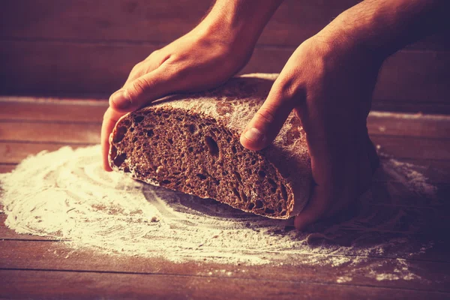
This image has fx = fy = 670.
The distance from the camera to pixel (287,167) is 552 millimetres.
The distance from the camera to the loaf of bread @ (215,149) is 587 millimetres.
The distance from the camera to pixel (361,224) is 593 millimetres.
